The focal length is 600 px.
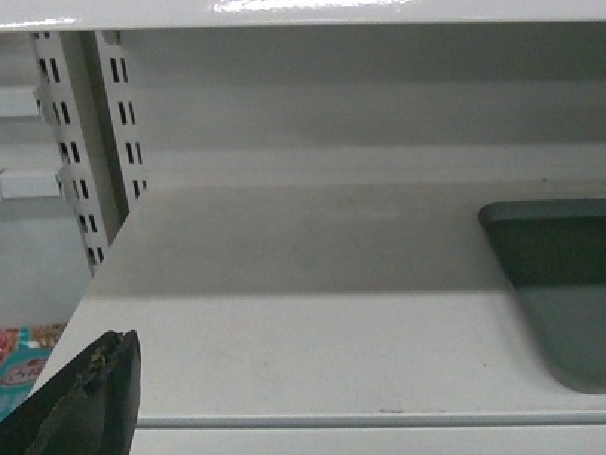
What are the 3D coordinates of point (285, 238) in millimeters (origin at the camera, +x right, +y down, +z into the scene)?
(-17, 11, 602)

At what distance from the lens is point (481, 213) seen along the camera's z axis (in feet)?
2.02

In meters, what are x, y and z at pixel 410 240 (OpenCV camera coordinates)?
(0.107, 0.012, 0.592)

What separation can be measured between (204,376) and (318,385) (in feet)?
0.28

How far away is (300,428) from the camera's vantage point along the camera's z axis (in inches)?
16.10

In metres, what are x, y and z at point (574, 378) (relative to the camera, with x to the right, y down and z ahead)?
(0.190, 0.106, 0.417)

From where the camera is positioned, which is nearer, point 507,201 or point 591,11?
point 591,11

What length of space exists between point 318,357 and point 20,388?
42.6 cm

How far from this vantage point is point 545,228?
59.8 cm

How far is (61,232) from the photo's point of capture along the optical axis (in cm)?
73.4

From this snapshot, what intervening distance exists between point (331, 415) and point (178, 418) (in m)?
0.10

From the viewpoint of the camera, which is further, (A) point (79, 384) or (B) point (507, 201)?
(B) point (507, 201)

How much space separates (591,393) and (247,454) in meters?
0.24

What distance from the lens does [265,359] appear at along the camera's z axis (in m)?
0.46

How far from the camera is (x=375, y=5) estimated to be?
0.26 m

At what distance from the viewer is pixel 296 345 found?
470 millimetres

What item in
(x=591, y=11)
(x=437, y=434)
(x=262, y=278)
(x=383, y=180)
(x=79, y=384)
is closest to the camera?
(x=79, y=384)

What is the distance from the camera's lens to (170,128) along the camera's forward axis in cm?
66.6

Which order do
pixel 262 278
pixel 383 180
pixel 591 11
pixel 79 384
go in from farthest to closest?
pixel 383 180, pixel 262 278, pixel 591 11, pixel 79 384

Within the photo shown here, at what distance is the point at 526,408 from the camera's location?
0.41 m

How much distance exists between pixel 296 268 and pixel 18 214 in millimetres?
369

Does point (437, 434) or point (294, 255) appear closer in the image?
point (437, 434)

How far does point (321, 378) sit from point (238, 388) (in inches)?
2.37
